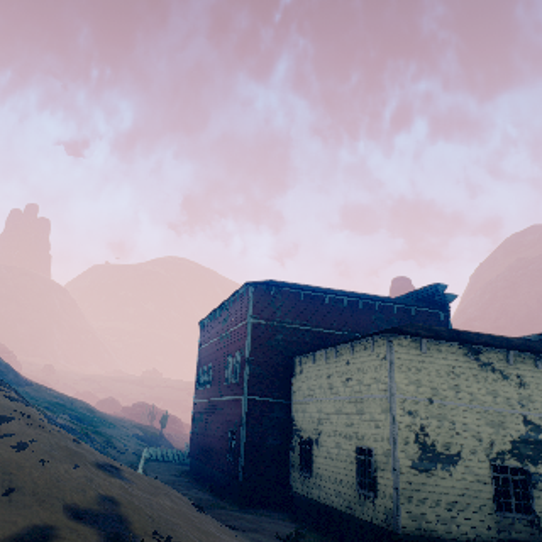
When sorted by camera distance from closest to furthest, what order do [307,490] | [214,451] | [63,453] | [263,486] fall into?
[63,453] < [307,490] < [263,486] < [214,451]

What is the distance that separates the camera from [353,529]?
2226 cm

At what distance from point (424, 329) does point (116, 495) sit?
1255cm

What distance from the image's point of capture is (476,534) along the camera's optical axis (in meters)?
20.0

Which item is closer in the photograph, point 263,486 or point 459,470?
point 459,470

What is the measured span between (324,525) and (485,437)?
785 centimetres

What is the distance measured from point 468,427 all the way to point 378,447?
9.96ft

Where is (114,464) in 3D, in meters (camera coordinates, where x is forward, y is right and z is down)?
(18.66, -5.41, 6.33)

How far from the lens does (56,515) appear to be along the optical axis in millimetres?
13319

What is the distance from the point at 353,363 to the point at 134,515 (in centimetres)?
1106

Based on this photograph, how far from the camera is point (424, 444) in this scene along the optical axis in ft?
66.2

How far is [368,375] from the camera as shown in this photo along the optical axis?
21.9 meters

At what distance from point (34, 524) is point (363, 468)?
41.2 feet

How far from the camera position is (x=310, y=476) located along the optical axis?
2619 centimetres

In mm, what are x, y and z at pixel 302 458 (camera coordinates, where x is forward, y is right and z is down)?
(27616, 1059, 8406)

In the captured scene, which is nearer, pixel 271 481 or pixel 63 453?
pixel 63 453

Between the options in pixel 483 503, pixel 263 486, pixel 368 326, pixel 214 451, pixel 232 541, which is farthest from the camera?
pixel 214 451

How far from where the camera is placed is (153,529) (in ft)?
47.4

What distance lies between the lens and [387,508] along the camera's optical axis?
19933mm

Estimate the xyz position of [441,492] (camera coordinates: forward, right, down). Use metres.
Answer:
(19.97, 5.08, 6.78)

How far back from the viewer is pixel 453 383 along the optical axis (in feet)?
69.0

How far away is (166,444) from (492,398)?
178 ft
